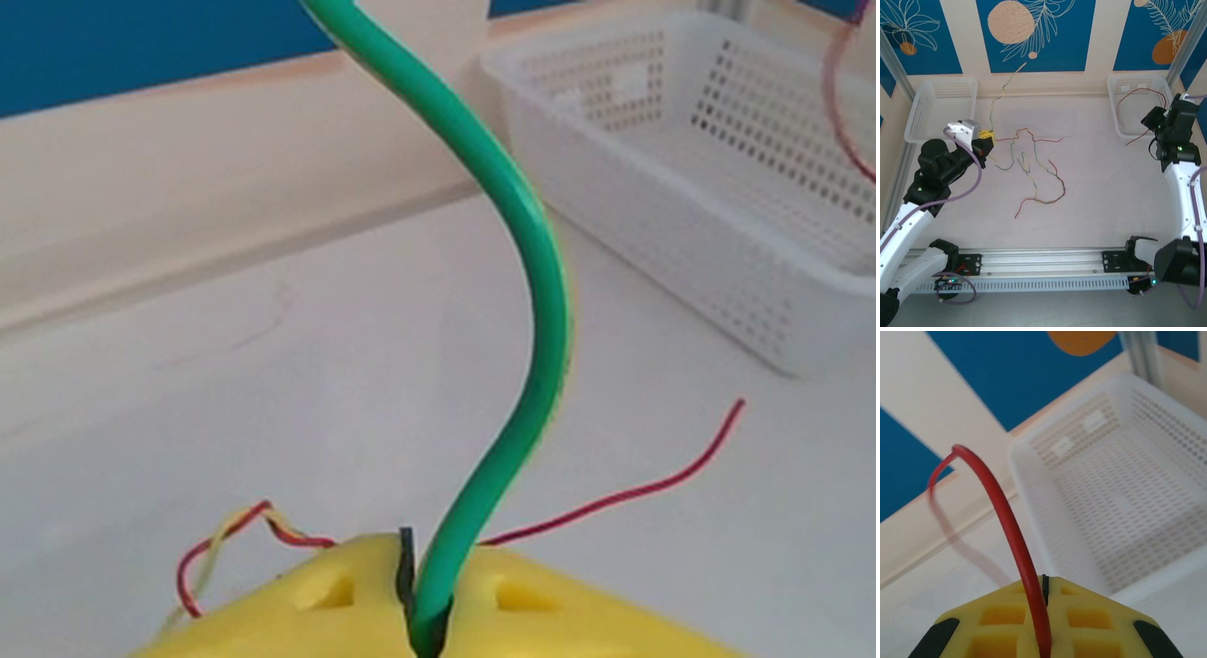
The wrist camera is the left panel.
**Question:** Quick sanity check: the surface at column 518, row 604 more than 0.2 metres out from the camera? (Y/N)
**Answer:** N

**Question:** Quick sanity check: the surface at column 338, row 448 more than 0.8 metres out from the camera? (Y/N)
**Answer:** N

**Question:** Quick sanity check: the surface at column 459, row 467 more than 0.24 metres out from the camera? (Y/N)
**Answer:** Y

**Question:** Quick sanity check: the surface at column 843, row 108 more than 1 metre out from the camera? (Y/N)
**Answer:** N

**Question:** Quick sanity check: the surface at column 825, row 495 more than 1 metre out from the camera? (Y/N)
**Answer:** N

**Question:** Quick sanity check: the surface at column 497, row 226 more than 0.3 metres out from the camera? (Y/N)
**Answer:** Y

